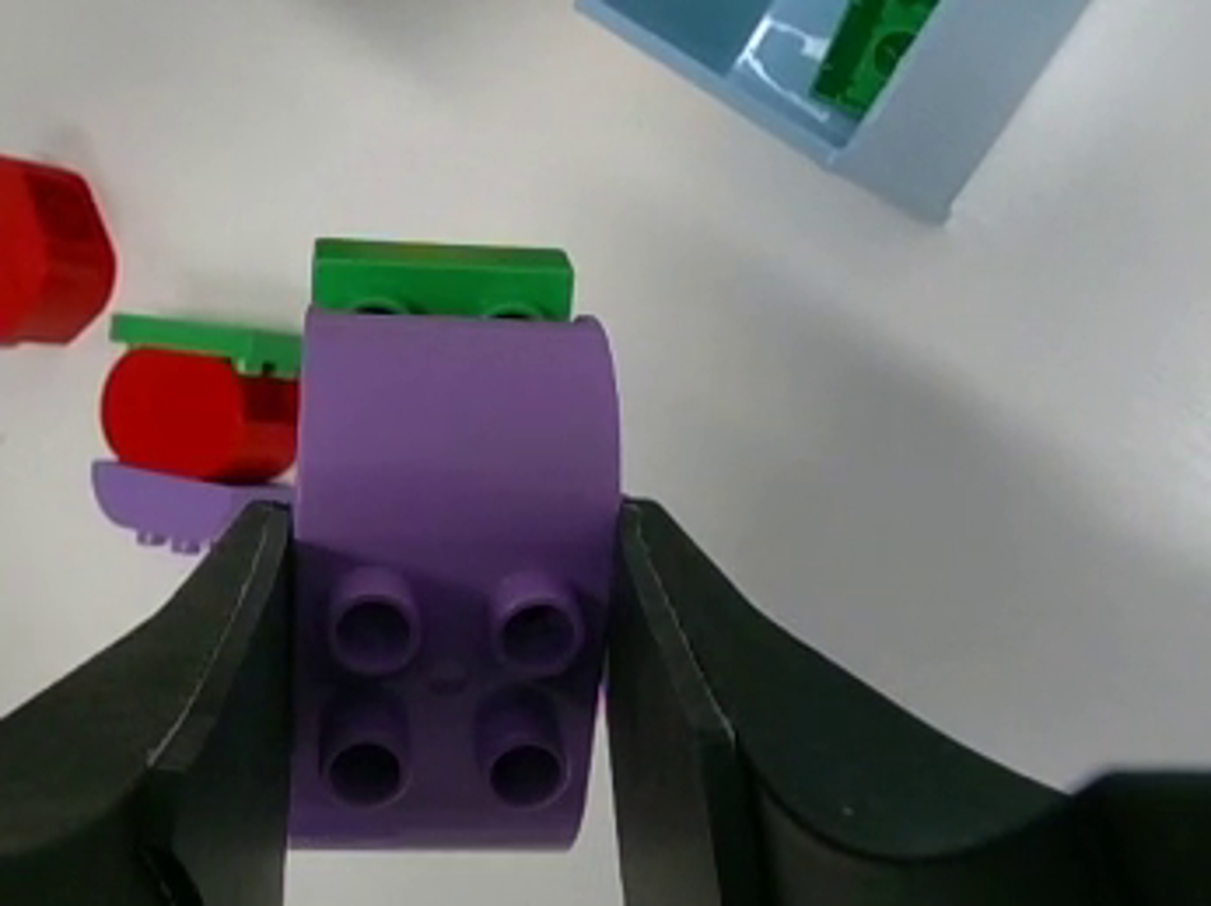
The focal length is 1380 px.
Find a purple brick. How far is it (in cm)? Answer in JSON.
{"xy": [460, 439], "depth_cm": 13.5}
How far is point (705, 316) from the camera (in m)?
0.363
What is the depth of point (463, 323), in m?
0.146
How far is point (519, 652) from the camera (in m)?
0.133
